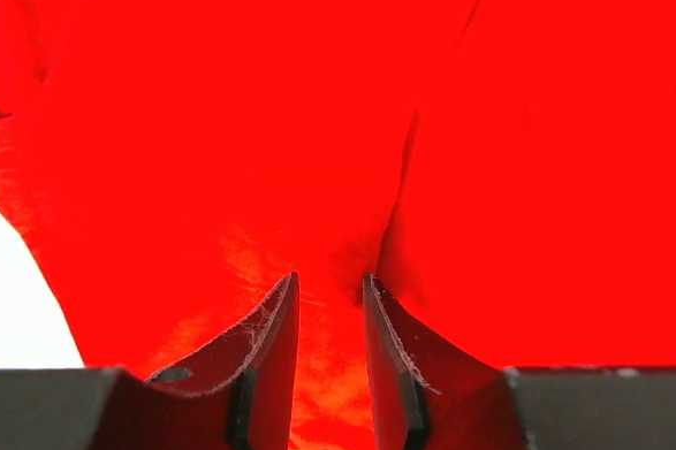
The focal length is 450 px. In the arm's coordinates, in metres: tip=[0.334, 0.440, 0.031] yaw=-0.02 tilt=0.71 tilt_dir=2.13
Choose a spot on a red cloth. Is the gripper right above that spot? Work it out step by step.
Red cloth: pixel (215, 105)
Spot straight below the gripper: (338, 278)
Gap right in the image ≈ -0.044 m
Gap up in the image ≈ 0.058 m
Image right, in the arm's axes = (cos(yaw), sin(yaw)) = (cos(-0.02), sin(-0.02)) = (1.000, -0.020)
Image up, in the arm's axes = (-sin(yaw), cos(yaw)) = (0.020, 1.000)
Move = gap right × image right + gap up × image up = -0.044 × (1.000, -0.020) + 0.058 × (0.020, 1.000) = (-0.043, 0.059) m
Target = tip + move = (0.334, 0.440) + (-0.043, 0.059) = (0.291, 0.499) m
Distance to move = √((-0.043)² + 0.059²) = 0.073 m
Lined up (within 0.02 m)? 0.073 ≥ 0.02, so no
